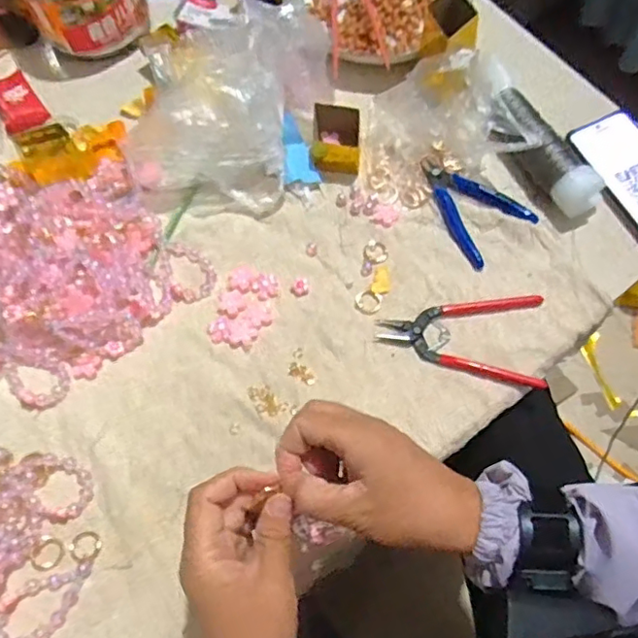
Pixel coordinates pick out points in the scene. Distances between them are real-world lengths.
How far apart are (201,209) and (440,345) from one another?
0.259 m

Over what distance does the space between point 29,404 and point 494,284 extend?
403 millimetres

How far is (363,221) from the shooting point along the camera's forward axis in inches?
21.97

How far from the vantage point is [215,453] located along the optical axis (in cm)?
47.5

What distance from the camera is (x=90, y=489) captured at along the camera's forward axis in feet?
1.547

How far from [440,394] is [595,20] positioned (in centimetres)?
98.1

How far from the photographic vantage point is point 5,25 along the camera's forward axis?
0.681 metres

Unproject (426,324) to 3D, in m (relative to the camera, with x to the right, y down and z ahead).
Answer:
(0.095, 0.006, 0.499)

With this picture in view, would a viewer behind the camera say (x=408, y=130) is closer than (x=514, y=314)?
No

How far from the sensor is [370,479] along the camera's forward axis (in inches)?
13.14

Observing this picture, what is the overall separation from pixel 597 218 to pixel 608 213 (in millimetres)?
11

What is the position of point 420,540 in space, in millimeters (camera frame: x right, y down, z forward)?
(60, 131, 324)

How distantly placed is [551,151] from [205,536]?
1.462ft

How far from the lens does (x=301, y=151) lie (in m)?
0.588

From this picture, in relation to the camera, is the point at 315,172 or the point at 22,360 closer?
the point at 22,360

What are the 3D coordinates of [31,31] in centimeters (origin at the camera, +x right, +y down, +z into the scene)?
(-28.4, -28.5, 69.1)

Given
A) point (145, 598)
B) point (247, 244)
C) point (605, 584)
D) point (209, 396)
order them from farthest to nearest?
point (247, 244), point (209, 396), point (145, 598), point (605, 584)

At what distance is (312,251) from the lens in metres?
0.550

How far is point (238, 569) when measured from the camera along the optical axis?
0.339 meters

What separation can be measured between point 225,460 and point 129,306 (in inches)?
5.94

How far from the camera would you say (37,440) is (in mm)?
494

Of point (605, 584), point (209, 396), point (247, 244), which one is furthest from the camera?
point (247, 244)

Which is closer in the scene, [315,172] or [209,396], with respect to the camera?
[209,396]
